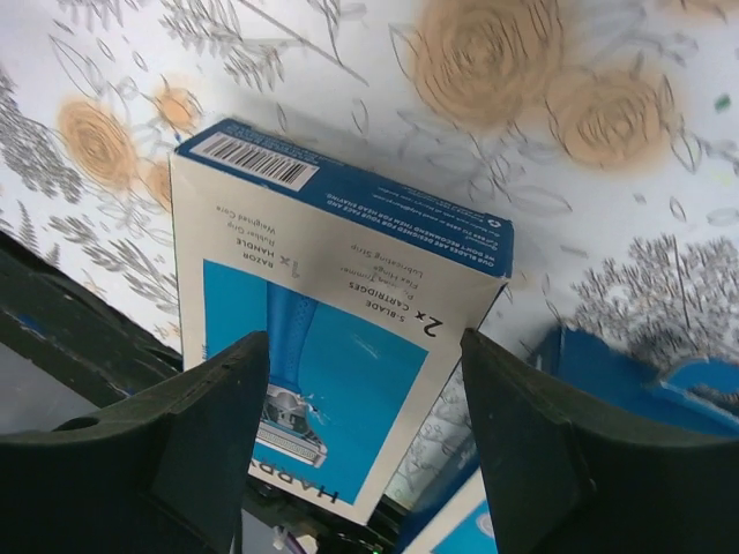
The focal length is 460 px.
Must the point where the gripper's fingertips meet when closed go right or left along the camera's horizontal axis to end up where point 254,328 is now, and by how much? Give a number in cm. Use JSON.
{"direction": "left", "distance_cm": 4.5}

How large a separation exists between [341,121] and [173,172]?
0.190 feet

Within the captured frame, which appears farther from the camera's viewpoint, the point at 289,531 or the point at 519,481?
the point at 289,531

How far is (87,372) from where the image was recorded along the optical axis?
1.114ft

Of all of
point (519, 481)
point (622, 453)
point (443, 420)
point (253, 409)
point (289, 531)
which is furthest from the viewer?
point (289, 531)

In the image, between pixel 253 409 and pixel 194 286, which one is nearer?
pixel 253 409

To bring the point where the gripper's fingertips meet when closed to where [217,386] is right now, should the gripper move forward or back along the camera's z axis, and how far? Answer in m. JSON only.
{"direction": "back", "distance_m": 0.050}

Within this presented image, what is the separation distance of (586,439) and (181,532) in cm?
7.1

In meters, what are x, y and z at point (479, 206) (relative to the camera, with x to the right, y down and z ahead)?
(0.038, -0.026, 0.157)

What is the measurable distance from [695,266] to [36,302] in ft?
1.218

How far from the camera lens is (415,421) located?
0.602 feet

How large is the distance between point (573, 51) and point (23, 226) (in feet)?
0.956

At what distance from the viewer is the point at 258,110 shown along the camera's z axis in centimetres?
16.5

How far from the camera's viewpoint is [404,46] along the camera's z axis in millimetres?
136

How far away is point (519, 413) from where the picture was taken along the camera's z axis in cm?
9.4

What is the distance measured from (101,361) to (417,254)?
28.9 centimetres

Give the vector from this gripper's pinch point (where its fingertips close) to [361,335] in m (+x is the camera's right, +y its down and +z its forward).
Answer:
(-0.001, 0.000, 0.015)

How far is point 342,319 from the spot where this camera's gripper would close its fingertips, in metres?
0.017

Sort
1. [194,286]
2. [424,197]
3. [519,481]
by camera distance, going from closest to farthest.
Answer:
[519,481], [424,197], [194,286]

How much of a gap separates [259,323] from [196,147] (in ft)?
0.229

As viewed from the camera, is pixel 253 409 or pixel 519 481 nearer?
pixel 519 481

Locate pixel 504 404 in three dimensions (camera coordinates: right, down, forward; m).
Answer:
(0.031, 0.029, 0.105)

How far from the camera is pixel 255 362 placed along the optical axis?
13.1cm

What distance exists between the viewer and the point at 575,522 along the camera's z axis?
6.9 cm

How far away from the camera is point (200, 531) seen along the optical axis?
9.0 centimetres

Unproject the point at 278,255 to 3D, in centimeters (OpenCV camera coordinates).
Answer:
(-3.1, -0.9, 15.4)

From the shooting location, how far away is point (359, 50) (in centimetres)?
14.1
